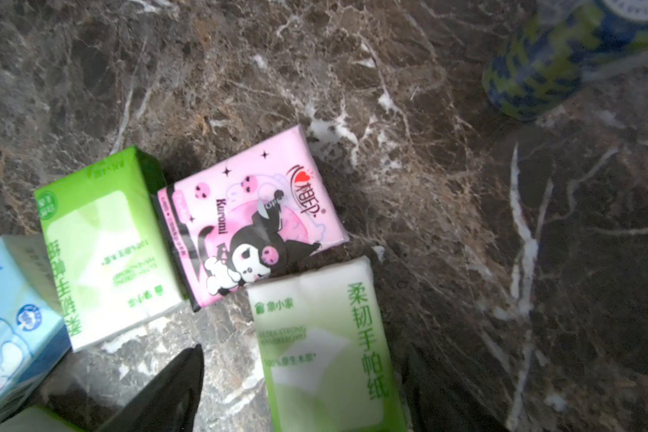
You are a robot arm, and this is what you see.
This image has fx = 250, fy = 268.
(1) Give the pixel coordinates of a green-and-white pack.
Solution: (324, 353)
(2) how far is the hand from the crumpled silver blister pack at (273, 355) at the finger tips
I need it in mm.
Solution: No crumpled silver blister pack visible
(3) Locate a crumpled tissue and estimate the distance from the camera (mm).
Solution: No crumpled tissue visible
